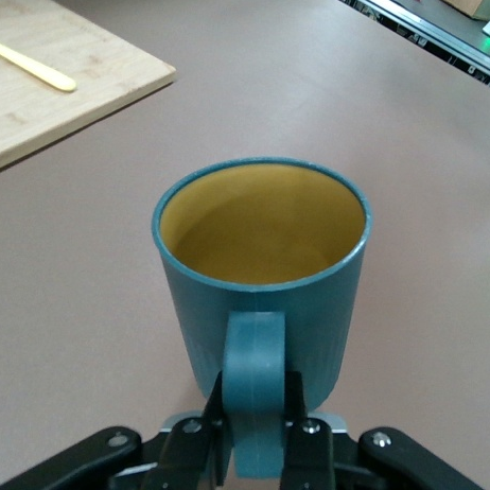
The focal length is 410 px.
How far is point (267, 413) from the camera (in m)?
0.121
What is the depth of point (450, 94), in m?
1.070
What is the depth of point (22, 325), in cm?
25.9
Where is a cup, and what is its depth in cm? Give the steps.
Location: (259, 235)
Edges: (242, 159), (315, 407)
Size in pixels = √((315 - 242)² + (407 - 159)²) = 259 px
True size ≈ 11.2 cm
Distance from the camera = focal length × true size / size in pixels = 410 × 11.2 / 259 = 17.7 cm
